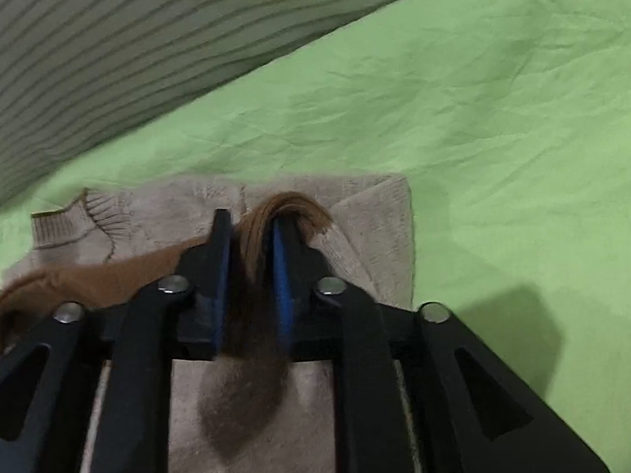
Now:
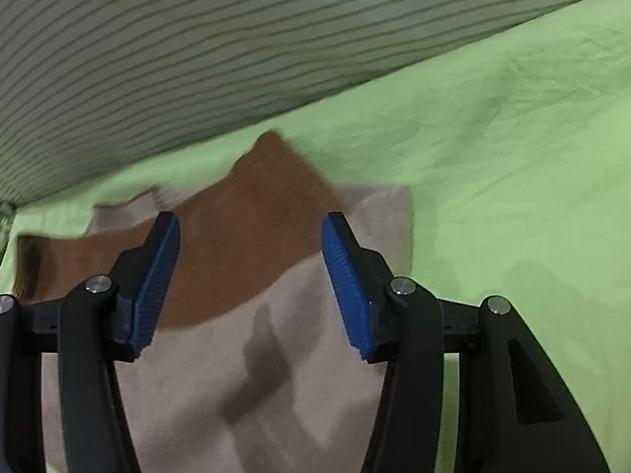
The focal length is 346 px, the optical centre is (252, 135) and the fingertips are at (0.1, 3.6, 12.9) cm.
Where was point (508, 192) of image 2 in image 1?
[548, 174]
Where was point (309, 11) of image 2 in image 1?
out of view
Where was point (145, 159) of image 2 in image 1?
[80, 156]
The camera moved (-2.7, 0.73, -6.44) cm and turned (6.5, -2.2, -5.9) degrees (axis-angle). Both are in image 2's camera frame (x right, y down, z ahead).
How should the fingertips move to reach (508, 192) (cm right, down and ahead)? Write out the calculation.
In image 1: (548, 174)
Lens distortion: too large to triangulate
Depth ≈ 15.3 cm
Right of the camera ≈ 14.5 cm
Down from the camera ≈ 3.2 cm
Offset = (right, down, depth) − fingertips = (14.5, 3.2, 15.3) − (0.1, 3.6, 12.9) = (14.4, -0.4, 2.4) cm
Between the fingers? no
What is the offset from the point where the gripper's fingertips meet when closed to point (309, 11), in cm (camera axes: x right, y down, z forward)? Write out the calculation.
In image 1: out of view, so can't triangulate
Depth ≈ 19.4 cm
Right of the camera ≈ 3.4 cm
Down from the camera ≈ -7.4 cm
Offset = (right, down, depth) − fingertips = (3.4, -7.4, 19.4) − (0.1, 3.6, 12.9) = (3.3, -11.0, 6.5) cm
Between the fingers? no
